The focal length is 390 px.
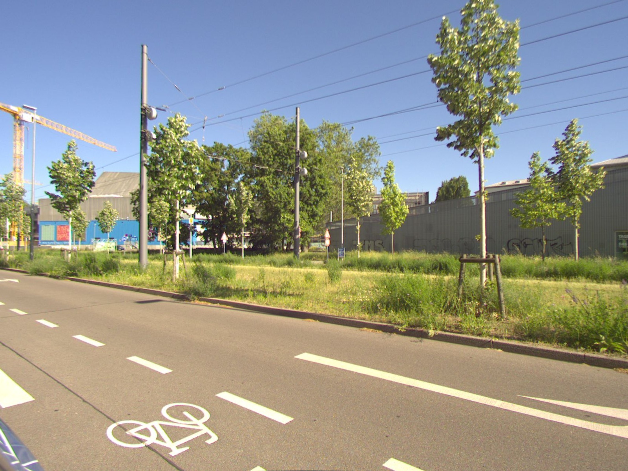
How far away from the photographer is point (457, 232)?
3848 cm

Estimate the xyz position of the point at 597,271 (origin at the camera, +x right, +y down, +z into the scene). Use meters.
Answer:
(9.55, 1.19, 13.31)

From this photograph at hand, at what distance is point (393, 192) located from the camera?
117 feet

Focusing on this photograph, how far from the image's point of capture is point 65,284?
1415 cm

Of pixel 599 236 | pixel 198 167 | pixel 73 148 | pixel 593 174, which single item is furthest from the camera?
pixel 599 236

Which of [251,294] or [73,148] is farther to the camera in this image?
[73,148]

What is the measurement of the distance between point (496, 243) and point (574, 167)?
22262mm

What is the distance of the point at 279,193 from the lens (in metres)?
45.4

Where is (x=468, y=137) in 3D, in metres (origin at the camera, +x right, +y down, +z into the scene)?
(2.77, -1.70, 7.05)

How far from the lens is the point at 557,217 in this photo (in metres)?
28.1

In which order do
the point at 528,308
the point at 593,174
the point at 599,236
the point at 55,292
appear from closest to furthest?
the point at 528,308 → the point at 55,292 → the point at 593,174 → the point at 599,236

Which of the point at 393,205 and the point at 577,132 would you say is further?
the point at 393,205

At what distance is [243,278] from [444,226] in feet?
97.2

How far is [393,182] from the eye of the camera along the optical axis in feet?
120

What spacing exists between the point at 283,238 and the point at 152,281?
32783 mm

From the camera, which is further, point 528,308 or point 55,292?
point 55,292

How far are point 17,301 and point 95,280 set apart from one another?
418 cm

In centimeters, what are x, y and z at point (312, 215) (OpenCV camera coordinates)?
(-15, -236, 4742)

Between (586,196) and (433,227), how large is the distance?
2463 centimetres

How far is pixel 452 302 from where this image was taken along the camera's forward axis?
7.45 metres

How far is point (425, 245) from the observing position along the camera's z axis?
4071 cm

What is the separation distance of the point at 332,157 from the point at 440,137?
48377 millimetres

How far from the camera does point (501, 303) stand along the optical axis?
671cm
